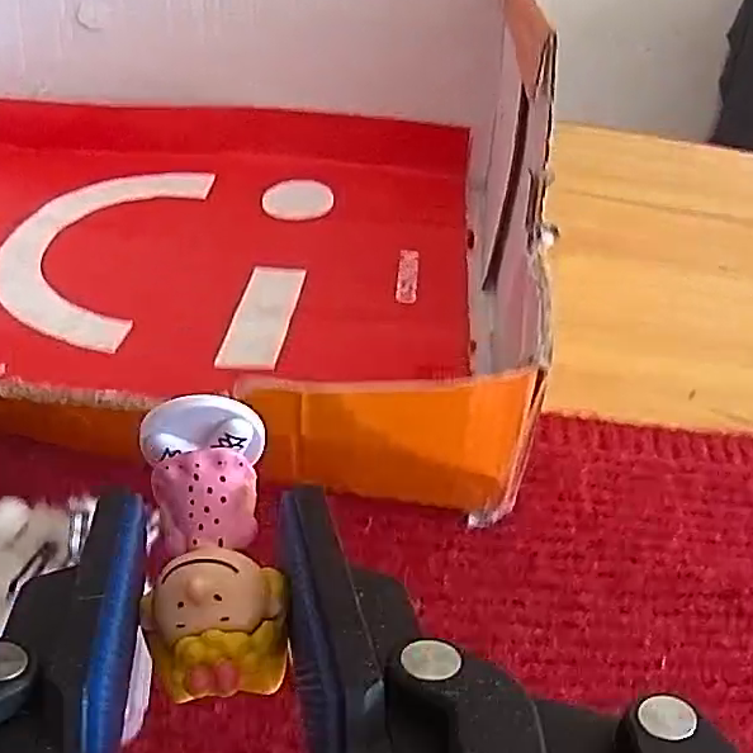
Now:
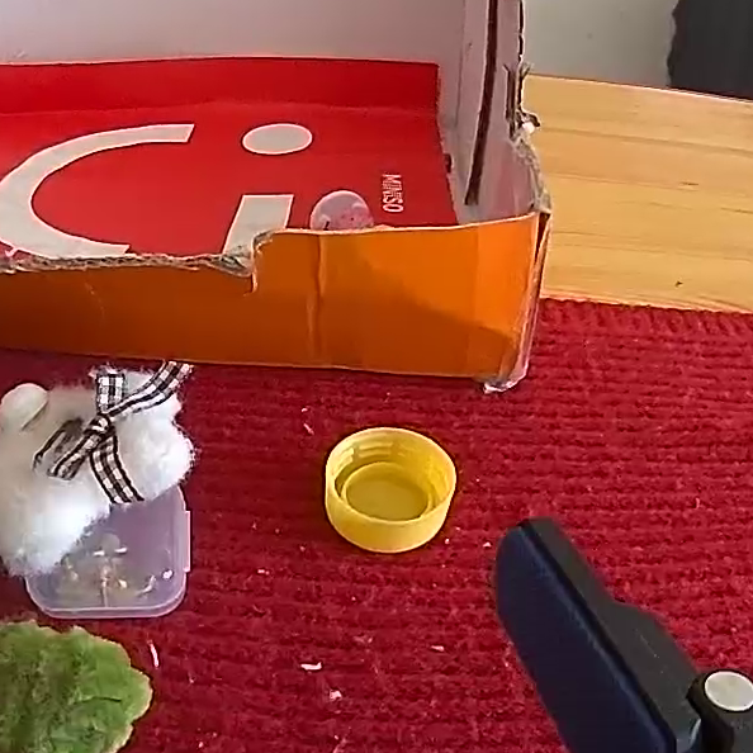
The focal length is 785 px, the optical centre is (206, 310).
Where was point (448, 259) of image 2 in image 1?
[438, 413]
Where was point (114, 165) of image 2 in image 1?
[129, 220]
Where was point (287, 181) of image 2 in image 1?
[301, 254]
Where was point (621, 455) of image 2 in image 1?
[595, 605]
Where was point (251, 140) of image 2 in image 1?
[271, 199]
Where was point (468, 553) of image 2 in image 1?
hidden
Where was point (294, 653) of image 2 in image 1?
out of view
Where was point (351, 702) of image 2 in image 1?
out of view
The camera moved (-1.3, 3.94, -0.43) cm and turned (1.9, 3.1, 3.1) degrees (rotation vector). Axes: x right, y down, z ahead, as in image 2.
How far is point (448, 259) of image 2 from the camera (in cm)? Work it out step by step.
In image 1: (438, 413)
Lens distortion: too large to triangulate
Depth by eye ≈ 18.1 cm
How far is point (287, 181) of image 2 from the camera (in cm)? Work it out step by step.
In image 1: (301, 254)
Lens distortion: small
Without the rotation = (301, 254) rotated by (-1.9, -3.1, -3.1) degrees = (256, 276)
Parallax in y = 276 − 181 = 95 px
Pixels from centre = 276 − 310 = -34 px
Depth = (focal length × move down − pixels from centre × move ahead) / parallax = (785 × 3.94 − (-34) × (-0.43)) / 95 = (3092.9 − 14.62) / 95 = 3078.28 / 95 = 32.4 cm
